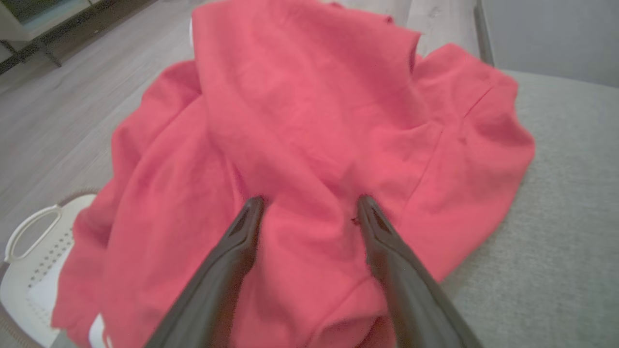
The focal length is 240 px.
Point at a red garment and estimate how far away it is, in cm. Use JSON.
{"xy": [310, 121], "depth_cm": 11.4}
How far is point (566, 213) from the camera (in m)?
0.129
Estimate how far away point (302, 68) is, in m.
0.125
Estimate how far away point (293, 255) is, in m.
0.087
